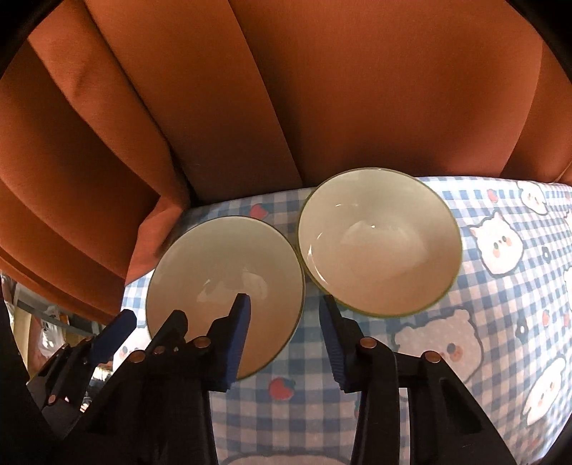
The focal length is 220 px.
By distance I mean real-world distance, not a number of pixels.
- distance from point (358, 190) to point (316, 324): 12.1 cm
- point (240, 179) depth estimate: 23.9 cm
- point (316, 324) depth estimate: 18.4 cm
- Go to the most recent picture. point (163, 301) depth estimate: 15.6 cm
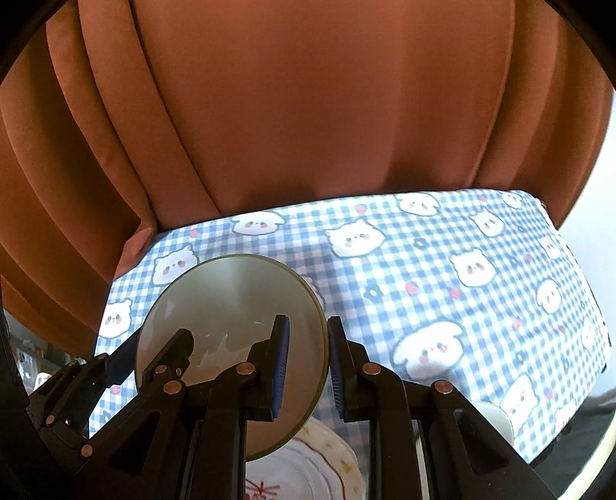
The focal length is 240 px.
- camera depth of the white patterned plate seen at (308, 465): 17.1 cm
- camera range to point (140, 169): 29.4 cm
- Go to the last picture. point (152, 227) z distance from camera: 36.7 cm
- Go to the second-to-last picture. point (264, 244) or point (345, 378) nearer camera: point (345, 378)
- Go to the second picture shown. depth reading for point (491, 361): 24.8 cm
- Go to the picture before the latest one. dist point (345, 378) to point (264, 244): 11.3 cm
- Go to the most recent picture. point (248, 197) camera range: 43.4 cm
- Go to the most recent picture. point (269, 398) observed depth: 6.6 cm
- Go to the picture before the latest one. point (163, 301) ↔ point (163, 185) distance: 10.5 cm
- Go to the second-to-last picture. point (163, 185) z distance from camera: 17.9 cm
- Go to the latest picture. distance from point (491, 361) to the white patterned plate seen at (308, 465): 28.8 cm
